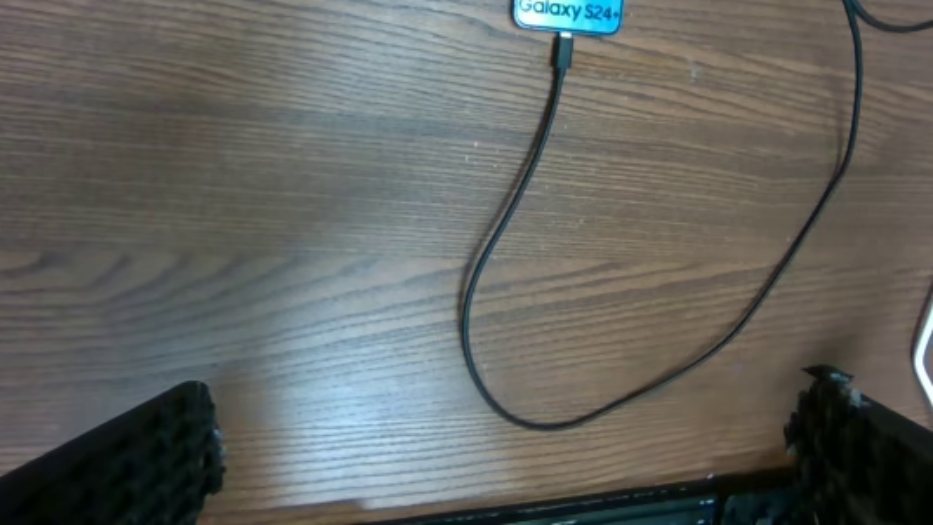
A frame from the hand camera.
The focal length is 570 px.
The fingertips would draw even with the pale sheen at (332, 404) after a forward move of 21.9 cm.
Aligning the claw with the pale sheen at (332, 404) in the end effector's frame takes 10.7 cm left and 21.6 cm down.
